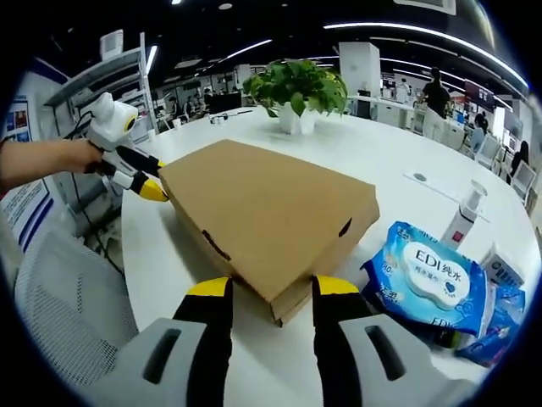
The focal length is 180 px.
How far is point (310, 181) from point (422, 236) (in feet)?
0.540

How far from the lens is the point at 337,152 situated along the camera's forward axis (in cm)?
47.0

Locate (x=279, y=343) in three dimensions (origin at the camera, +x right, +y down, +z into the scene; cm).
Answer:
(0.8, 13.7, 13.0)

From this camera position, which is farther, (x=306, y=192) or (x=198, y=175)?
(x=198, y=175)

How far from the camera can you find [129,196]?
39.8 cm

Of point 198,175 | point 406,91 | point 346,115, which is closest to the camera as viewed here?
point 198,175

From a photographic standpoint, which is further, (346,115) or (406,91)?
(406,91)

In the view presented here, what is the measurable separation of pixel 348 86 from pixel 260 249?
5.797 m

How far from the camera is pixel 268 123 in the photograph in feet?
2.743

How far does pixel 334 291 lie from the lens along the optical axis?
3.36 inches

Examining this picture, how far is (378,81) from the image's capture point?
3.739 metres

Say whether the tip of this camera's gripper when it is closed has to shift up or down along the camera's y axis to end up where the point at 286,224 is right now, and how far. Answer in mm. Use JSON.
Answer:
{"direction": "up", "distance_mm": 38}

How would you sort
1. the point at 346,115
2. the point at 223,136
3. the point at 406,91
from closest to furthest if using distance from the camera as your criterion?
the point at 223,136, the point at 346,115, the point at 406,91

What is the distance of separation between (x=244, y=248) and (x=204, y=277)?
12.1 cm

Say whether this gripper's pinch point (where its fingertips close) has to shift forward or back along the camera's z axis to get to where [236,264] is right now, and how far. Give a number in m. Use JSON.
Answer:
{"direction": "back", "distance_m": 0.020}

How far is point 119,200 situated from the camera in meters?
1.615

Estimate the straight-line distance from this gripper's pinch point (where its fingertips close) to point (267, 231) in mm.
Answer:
36

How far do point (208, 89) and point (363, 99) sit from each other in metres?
5.146

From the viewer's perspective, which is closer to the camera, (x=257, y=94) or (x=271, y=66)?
(x=271, y=66)

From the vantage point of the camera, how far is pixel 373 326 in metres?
0.051

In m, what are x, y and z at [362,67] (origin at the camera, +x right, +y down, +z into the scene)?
(2.582, -3.810, 3.569)

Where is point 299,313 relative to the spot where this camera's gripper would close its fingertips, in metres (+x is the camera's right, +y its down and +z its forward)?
(0.017, 0.060, 0.027)

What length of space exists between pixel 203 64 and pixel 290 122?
6.547m

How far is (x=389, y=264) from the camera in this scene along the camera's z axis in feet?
0.468

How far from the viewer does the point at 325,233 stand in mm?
121

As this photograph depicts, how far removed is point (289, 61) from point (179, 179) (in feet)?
1.588

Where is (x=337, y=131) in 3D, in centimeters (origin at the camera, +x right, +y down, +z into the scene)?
(25.8, -27.0, 63.5)
